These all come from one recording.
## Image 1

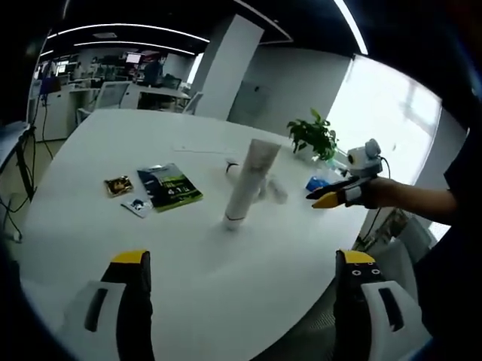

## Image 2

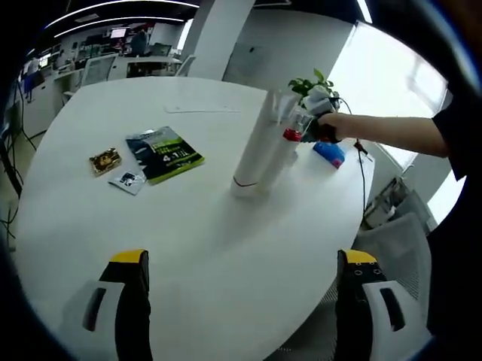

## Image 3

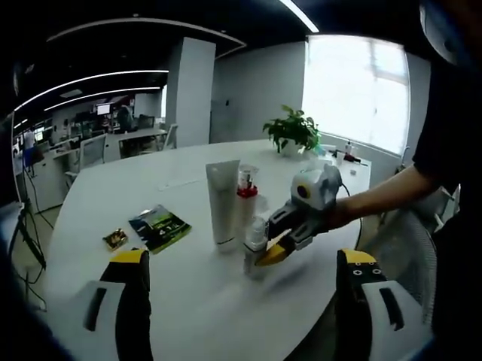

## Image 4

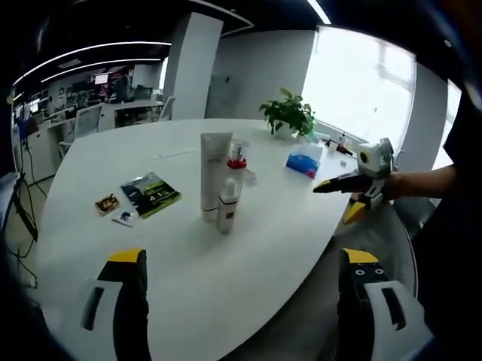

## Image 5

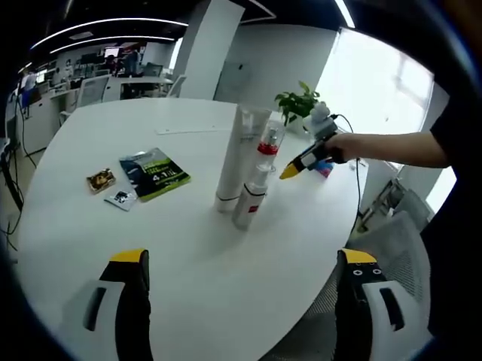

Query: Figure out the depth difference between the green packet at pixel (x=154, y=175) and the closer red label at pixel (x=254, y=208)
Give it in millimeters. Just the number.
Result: 57
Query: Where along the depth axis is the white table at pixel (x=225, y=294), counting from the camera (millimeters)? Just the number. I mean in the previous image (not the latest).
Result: 199
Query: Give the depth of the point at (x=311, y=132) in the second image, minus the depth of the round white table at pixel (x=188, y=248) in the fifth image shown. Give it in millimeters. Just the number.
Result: 159
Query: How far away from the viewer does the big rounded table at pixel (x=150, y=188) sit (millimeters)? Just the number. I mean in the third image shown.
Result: 514
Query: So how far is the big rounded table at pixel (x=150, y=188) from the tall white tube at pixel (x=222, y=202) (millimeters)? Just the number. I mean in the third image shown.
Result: 407
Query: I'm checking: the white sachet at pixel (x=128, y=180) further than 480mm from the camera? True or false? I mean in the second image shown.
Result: False
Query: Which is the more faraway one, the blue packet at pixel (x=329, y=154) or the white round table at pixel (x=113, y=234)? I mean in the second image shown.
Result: blue packet
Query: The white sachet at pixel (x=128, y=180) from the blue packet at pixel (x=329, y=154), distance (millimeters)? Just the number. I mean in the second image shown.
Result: 624
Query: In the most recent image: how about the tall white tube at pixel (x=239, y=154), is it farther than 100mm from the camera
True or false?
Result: True
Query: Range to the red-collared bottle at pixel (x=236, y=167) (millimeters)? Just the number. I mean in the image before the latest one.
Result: 297
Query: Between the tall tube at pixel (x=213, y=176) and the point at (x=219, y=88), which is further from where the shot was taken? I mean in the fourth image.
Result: point at (x=219, y=88)
